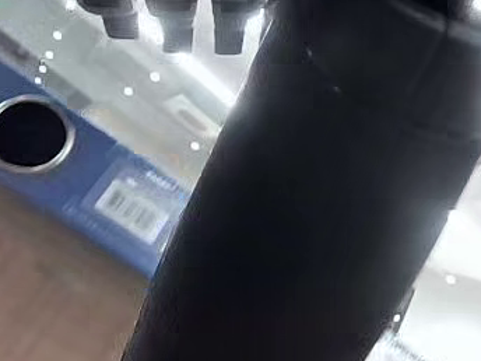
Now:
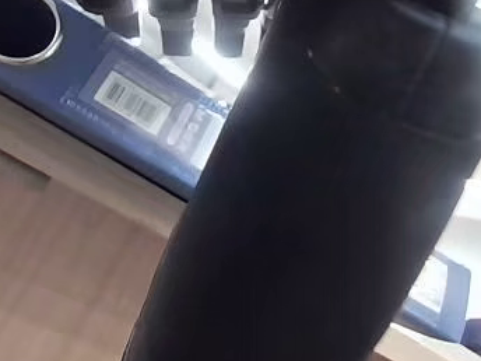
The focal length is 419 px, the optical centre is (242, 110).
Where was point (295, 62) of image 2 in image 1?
on the gripper
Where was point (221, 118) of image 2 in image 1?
hidden
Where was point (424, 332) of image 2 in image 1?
out of view
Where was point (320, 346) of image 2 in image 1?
on the gripper
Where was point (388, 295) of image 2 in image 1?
on the gripper
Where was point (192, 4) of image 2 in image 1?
on the gripper
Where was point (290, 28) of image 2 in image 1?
on the gripper
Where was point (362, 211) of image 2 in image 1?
on the gripper
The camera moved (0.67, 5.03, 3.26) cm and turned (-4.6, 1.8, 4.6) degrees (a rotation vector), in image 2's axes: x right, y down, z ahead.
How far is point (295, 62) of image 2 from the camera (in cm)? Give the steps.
In image 1: it moves with the camera, so can't triangulate
Depth ≈ 5.4 cm
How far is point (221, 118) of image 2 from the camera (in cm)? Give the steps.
In image 1: hidden, so can't triangulate
Depth ≈ 15.4 cm
